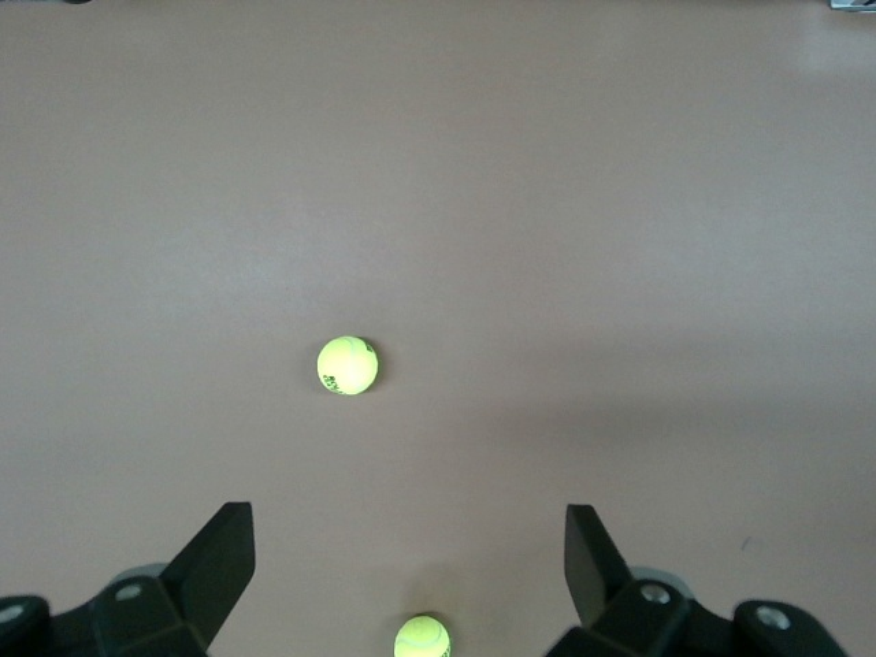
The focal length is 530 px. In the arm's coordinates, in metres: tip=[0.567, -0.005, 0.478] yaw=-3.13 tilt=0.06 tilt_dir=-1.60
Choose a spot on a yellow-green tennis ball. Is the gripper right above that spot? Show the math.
Yellow-green tennis ball: at (348, 359)
Spot straight below the gripper: (434, 374)
Offset right in the picture ~ -0.095 m
Offset up in the picture ~ 0.025 m
Picture right, in the arm's axes = (cos(yaw), sin(yaw)) = (cos(-3.13), sin(-3.13)) = (-1.000, -0.012)
Picture up, in the arm's axes = (-sin(yaw), cos(yaw)) = (0.012, -1.000)
Move = offset right * picture right + offset up * picture up = -0.095 * (-1.000, -0.012) + 0.025 * (0.012, -1.000) = (0.095, -0.024) m
Goal = tip + move = (0.567, -0.005) + (0.095, -0.024) = (0.662, -0.029) m
Distance to move = sqrt(0.095**2 + (-0.024)**2) = 0.098 m
Lined up (within 0.02 m)? 0.098 >= 0.02, so no
